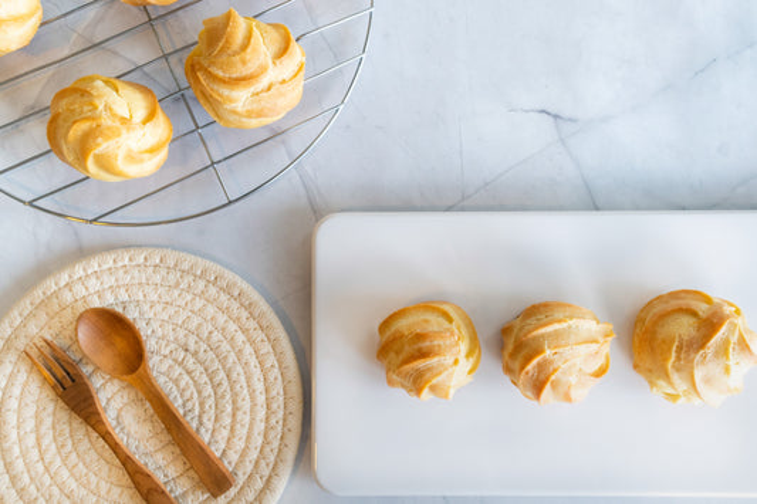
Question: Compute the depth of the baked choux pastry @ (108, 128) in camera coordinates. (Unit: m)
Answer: 0.447 metres

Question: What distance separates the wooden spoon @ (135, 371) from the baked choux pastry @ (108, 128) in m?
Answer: 0.145 metres

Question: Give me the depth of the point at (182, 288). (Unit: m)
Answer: 0.513 metres

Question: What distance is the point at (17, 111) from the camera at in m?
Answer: 0.492 metres

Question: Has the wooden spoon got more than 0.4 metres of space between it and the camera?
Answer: Yes

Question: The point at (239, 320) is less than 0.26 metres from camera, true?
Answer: No

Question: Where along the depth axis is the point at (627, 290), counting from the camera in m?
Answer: 0.499 metres

